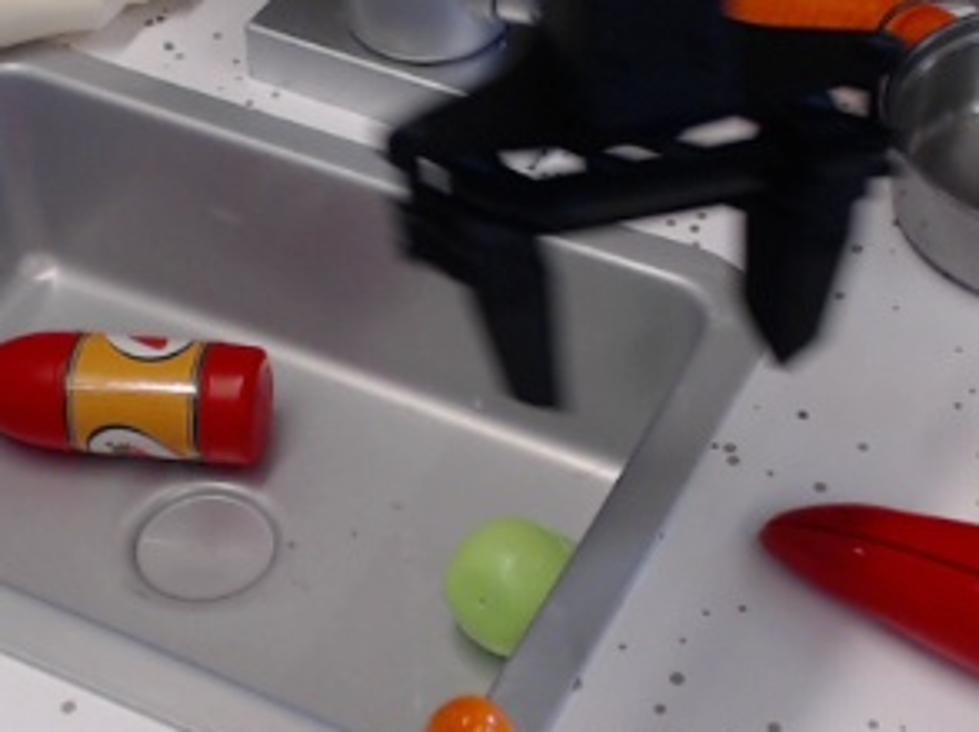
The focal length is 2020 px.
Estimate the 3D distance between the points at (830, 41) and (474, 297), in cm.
8.4
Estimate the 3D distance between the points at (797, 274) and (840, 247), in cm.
1.0
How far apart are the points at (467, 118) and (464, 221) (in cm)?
1.9
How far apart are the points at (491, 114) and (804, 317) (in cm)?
8.0
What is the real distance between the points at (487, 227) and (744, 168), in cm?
5.3
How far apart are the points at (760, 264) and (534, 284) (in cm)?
5.8
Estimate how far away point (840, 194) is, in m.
0.389
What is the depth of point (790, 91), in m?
0.378
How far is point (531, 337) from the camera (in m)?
0.399
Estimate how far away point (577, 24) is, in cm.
35.8
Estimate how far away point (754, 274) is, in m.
0.428
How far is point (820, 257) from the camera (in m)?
0.400
